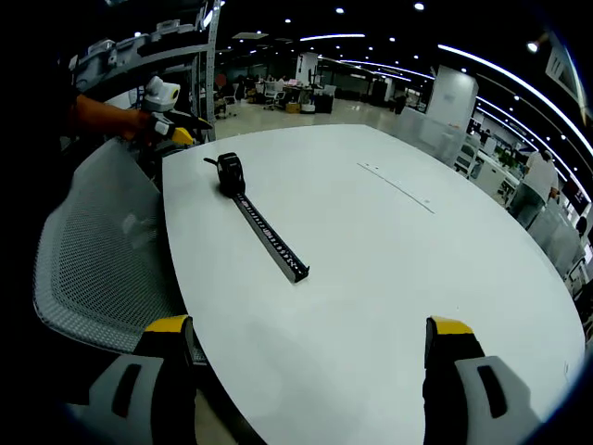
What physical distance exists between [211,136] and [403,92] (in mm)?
6583

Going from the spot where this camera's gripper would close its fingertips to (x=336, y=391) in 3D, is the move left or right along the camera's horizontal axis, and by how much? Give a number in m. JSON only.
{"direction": "right", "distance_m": 0.036}

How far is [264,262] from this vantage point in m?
0.30

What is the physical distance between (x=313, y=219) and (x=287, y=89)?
494.6 centimetres

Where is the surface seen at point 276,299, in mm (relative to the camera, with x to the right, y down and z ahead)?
(-38, 100, 262)

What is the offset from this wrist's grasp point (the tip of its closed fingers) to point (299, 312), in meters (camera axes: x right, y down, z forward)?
(-0.009, 0.053, 0.125)

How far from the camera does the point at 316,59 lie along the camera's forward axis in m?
4.07

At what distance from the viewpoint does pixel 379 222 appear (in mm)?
407

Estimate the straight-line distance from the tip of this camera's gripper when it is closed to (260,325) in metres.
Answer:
0.14

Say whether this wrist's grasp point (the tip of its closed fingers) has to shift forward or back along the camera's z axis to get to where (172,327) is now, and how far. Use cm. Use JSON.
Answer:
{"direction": "back", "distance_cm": 4.7}

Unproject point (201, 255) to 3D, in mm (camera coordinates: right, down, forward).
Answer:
(-173, 46, 300)

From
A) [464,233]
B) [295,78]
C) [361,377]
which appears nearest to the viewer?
[361,377]

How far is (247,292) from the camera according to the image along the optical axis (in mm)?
264

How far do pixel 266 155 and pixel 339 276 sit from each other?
0.47 metres

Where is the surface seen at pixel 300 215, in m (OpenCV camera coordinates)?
(-0.006, -0.026, 0.397)

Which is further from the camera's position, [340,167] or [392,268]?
[340,167]

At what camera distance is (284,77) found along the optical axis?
424.5 cm

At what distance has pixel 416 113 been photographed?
0.96m

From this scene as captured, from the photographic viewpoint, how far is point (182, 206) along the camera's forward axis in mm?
385

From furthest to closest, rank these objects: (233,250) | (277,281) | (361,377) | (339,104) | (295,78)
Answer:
1. (339,104)
2. (295,78)
3. (233,250)
4. (277,281)
5. (361,377)

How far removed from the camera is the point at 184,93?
2.713 ft

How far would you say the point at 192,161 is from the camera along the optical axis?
1.800 ft

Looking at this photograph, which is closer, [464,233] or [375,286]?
[375,286]

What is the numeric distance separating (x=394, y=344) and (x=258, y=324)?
18.9 centimetres

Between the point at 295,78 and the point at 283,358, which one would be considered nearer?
the point at 283,358

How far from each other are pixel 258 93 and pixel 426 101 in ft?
15.33

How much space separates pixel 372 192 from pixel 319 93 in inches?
193.18
